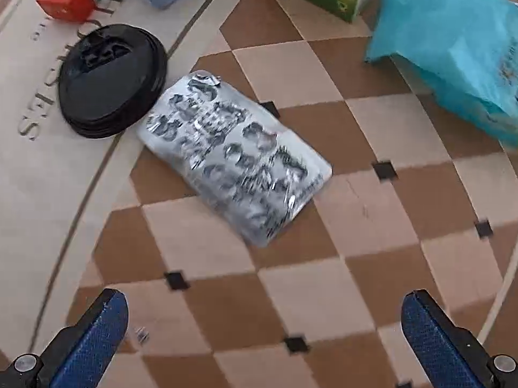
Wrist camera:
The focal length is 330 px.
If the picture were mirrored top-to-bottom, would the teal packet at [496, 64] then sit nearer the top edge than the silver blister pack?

No

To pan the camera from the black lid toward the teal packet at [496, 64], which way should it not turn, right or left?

Left

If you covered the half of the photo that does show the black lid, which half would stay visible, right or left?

Right

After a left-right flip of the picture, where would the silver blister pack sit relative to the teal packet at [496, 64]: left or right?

Right

